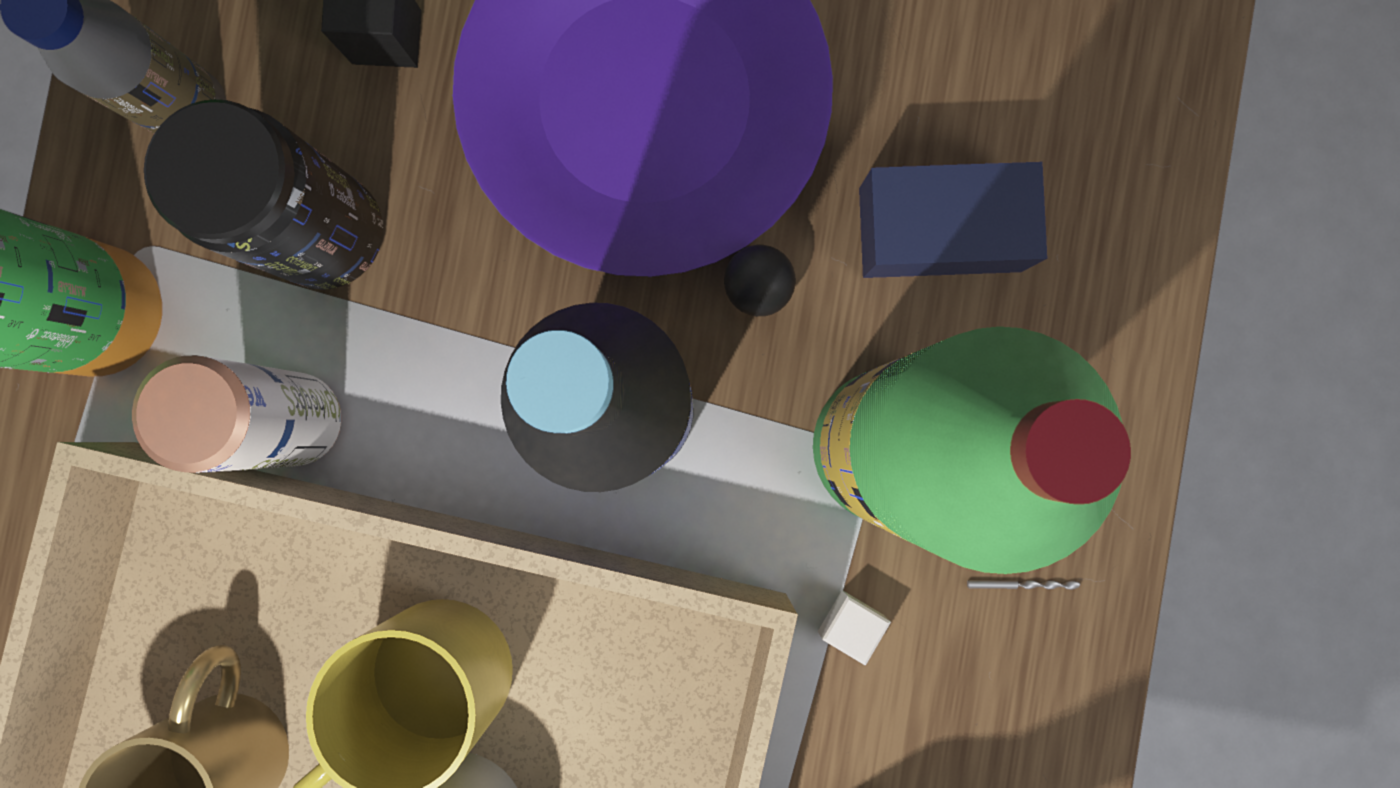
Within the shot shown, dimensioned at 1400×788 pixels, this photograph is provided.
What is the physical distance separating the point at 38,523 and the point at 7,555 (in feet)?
0.333

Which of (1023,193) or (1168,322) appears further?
(1168,322)

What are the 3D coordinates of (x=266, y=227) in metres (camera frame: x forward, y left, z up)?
(0.491, 0.195, 0.075)

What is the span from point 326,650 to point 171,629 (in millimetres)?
88

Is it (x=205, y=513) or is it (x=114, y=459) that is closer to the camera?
(x=114, y=459)

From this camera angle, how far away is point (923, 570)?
2.032 ft

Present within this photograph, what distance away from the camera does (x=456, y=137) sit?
2.068 feet

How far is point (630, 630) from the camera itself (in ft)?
2.015

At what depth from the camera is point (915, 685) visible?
616 mm

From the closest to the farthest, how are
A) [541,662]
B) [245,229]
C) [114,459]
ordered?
1. [245,229]
2. [114,459]
3. [541,662]

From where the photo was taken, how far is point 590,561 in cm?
56.2

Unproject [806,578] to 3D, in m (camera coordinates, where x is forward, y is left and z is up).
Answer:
(0.618, -0.060, -0.104)

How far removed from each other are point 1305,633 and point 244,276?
1.503m

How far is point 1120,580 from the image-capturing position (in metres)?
0.619

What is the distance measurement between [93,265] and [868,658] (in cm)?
45.4

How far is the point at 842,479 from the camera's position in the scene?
0.509 m

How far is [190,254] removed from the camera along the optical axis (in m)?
0.628

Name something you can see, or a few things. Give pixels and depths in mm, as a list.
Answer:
- bottle (111, 57): 520 mm
- can (233, 416): 489 mm
